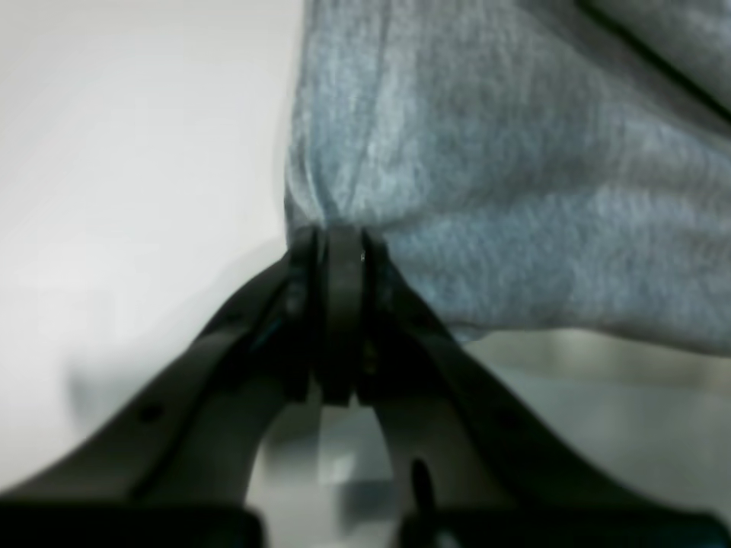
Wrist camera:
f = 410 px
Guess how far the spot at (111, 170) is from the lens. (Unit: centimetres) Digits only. 10.5
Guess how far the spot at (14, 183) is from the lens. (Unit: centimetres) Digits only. 10.1
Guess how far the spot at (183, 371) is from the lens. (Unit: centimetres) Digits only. 6.7
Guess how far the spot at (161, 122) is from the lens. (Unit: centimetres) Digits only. 10.5
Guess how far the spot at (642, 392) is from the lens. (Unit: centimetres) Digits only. 15.7
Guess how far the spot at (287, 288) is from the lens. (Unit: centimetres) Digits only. 9.3
